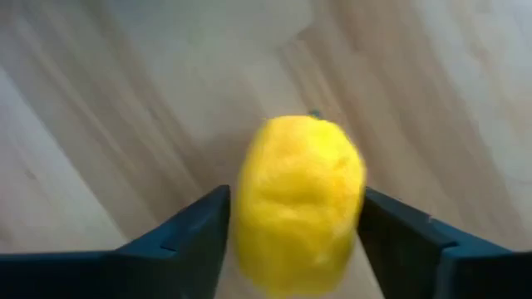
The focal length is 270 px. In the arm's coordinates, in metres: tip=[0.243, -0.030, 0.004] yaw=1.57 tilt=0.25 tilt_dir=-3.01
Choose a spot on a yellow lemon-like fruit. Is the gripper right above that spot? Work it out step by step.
Yellow lemon-like fruit: at (299, 217)
Going straight down, the gripper lands at: (297, 196)
Error right in the picture ≈ -0.001 m
Error up in the picture ≈ 0.001 m
Picture right, in the arm's axes = (cos(yaw), sin(yaw)) = (cos(1.57), sin(1.57)) = (0.001, 1.000)
Picture up, in the arm's axes = (-sin(yaw), cos(yaw)) = (-1.000, 0.001)
Move = error right × picture right + error up × picture up = -0.001 × (0.001, 1.000) + 0.001 × (-1.000, 0.001) = (-0.001, -0.001) m
New position = tip + move = (0.243, -0.030) + (-0.001, -0.001) = (0.242, -0.031) m
Length of the move = √((-0.001)² + (-0.001)²) = 0.001 m
Lined up (within 0.02 m)? 0.001 < 0.02, so yes
